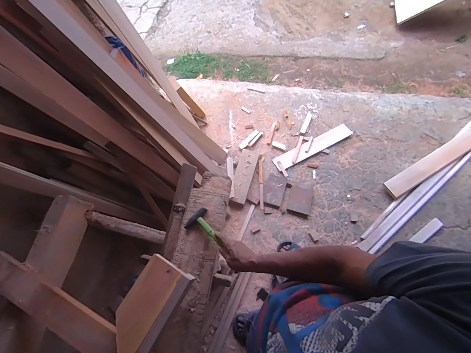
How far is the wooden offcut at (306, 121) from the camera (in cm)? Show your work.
Opposite edges: (310, 112), (301, 134)
Physical size: about 17.8 cm
Apparent size = sqrt((310 - 301)^2 + (134 - 112)^2) = 24 px
Focal length: about 220 px
Distance = focal length * physical size / apparent size = 220 * 17.8 / 24 = 163.2 cm
